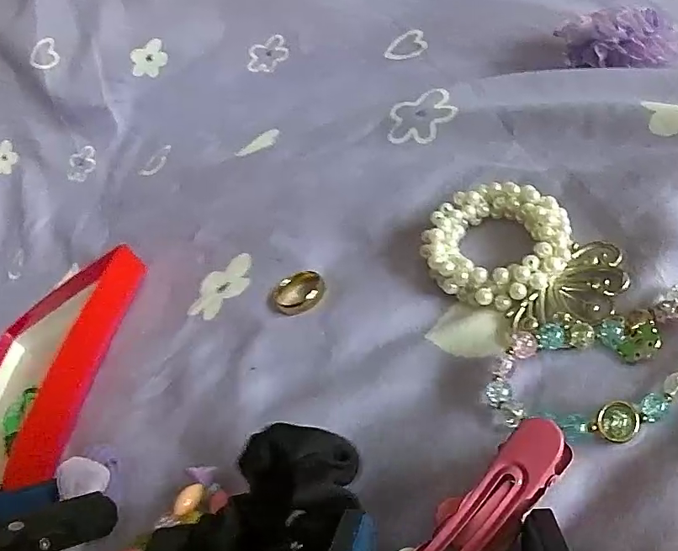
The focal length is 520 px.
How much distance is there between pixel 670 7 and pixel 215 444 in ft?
1.407

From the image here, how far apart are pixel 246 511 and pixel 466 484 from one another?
0.208 feet

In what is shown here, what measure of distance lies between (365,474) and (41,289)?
1.516ft

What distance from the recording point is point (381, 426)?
0.158m

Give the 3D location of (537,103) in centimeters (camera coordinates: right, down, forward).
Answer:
(9.8, -9.5, 24.9)

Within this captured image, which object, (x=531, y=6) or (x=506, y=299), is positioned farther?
(x=531, y=6)

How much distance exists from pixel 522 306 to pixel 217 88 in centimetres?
41.9

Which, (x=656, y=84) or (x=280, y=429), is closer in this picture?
(x=280, y=429)

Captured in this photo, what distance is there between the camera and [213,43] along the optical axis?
1.609 feet

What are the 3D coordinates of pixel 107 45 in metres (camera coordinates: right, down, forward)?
(-0.264, -0.265, 0.498)

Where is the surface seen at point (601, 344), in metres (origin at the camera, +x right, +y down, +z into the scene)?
(0.078, 0.019, 0.140)

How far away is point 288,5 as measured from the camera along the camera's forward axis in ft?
1.523

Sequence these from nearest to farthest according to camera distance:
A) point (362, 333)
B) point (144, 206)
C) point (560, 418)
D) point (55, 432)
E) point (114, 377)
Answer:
point (560, 418) → point (362, 333) → point (55, 432) → point (114, 377) → point (144, 206)

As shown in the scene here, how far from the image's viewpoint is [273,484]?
0.135 m

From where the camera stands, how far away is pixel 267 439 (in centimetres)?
14.1

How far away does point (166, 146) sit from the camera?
475 millimetres

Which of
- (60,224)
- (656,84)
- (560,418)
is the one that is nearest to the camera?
(560,418)

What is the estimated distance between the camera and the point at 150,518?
17.8cm

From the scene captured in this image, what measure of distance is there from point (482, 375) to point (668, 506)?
0.071 m

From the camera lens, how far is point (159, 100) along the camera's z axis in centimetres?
50.9

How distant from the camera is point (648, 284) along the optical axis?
0.483 feet

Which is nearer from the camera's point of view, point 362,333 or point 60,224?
point 362,333

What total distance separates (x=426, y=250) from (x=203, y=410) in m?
0.112
